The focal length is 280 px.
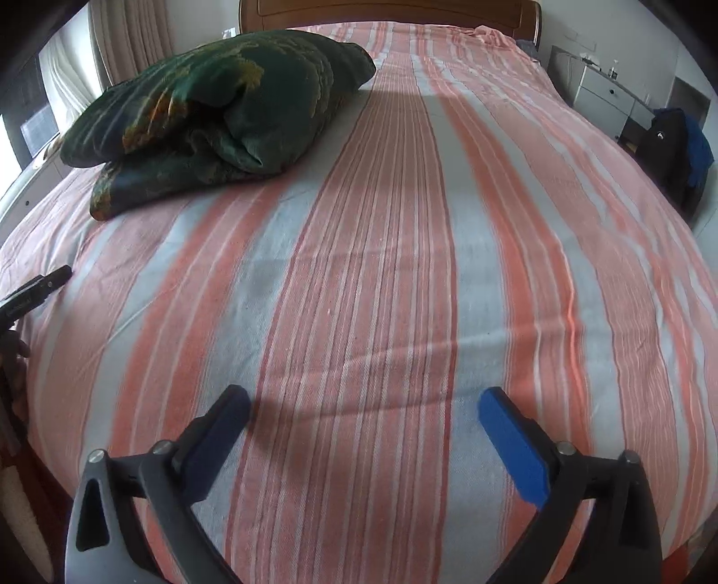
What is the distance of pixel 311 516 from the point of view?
3.02 inches

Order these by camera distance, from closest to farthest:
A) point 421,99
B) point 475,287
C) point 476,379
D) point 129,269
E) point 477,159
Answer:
point 476,379, point 475,287, point 129,269, point 477,159, point 421,99

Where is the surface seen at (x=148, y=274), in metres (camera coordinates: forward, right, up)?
(0.143, -0.140, 0.023)

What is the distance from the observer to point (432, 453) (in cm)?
8.7

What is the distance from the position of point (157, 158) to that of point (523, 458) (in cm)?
29.1

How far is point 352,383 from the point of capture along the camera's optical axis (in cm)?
10.4

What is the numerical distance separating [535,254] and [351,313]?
0.11m

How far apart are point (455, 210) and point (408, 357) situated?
0.325 feet

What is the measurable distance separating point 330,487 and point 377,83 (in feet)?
1.68

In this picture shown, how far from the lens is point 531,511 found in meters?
0.07

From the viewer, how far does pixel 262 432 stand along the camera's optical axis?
94 mm

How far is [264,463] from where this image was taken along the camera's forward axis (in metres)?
0.09

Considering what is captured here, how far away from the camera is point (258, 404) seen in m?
0.10

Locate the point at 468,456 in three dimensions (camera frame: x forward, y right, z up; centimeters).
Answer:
(8.5, 3.9, -5.4)

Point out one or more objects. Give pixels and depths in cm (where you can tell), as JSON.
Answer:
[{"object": "bed", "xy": [404, 269], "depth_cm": 13.2}, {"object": "dark bag", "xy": [673, 148]}]

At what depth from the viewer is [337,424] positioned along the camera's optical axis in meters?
0.10

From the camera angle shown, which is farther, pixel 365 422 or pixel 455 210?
pixel 455 210

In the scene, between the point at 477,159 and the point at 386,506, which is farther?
the point at 477,159
